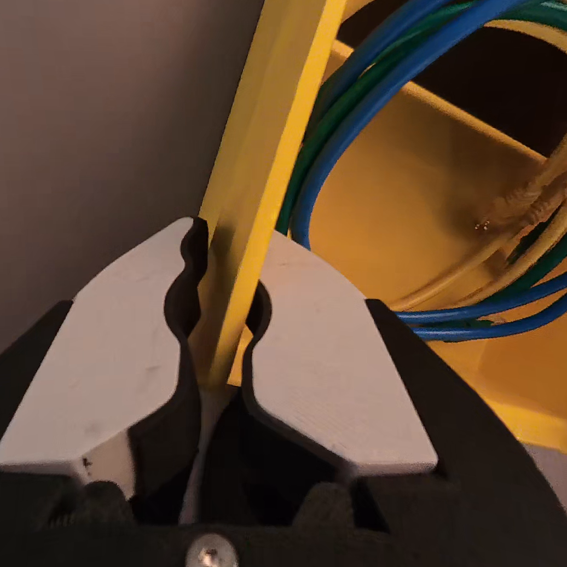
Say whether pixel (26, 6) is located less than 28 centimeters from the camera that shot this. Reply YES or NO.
YES
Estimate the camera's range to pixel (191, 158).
18.2 centimeters
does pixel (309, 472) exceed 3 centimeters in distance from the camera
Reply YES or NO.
YES
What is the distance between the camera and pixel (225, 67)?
18.2 centimeters
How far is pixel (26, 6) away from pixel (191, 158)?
8.2 centimeters
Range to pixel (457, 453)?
7.1 centimeters
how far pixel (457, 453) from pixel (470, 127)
19.0 centimeters
